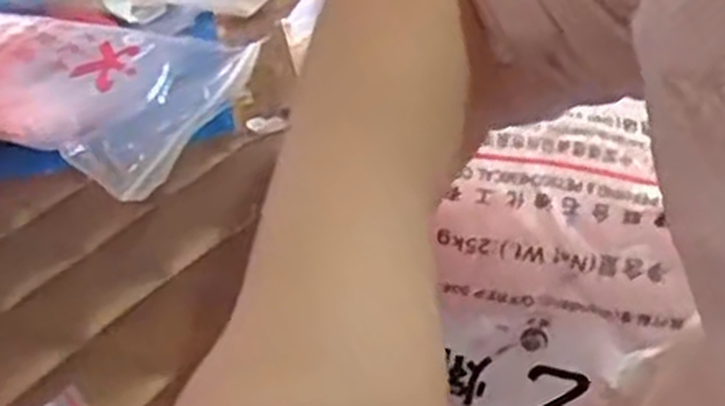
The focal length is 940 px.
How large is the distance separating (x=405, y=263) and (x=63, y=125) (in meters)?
0.25

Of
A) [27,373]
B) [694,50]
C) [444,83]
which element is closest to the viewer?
[694,50]

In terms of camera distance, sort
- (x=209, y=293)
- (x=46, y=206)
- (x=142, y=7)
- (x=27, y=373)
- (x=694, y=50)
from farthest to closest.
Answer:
(x=142, y=7) → (x=46, y=206) → (x=209, y=293) → (x=27, y=373) → (x=694, y=50)

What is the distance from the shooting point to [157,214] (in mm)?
396

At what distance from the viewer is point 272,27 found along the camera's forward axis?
0.55 m

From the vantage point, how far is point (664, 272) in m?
0.61

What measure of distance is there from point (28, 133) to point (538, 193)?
0.32m

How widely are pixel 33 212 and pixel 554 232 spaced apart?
1.100 feet

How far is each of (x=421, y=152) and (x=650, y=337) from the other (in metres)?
0.41

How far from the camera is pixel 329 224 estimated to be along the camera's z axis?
253 millimetres

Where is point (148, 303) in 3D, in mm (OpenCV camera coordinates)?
(-83, 39, 358)

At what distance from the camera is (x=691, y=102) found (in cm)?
22.7

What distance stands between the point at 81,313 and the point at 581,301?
0.37 m

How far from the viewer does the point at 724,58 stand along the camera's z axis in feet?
0.72

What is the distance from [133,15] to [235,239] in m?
0.21

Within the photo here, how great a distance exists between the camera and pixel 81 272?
37.4cm

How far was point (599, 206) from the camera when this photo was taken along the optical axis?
0.60 meters

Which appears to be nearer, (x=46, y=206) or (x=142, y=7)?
(x=46, y=206)

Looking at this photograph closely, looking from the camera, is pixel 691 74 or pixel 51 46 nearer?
pixel 691 74

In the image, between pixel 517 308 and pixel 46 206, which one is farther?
pixel 517 308

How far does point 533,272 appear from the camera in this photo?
0.62 meters

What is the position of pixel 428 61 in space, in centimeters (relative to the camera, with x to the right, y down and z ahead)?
(2.1, -4.5, 30.2)

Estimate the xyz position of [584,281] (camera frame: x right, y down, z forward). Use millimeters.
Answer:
(145, 52, 622)
